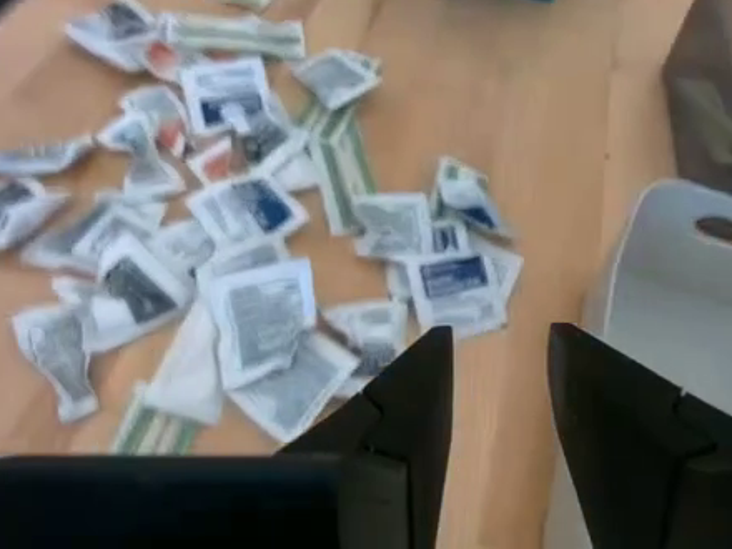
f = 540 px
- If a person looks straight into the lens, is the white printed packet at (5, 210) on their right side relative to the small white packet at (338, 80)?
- Yes.
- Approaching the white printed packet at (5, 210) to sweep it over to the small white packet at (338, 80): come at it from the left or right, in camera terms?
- Left.
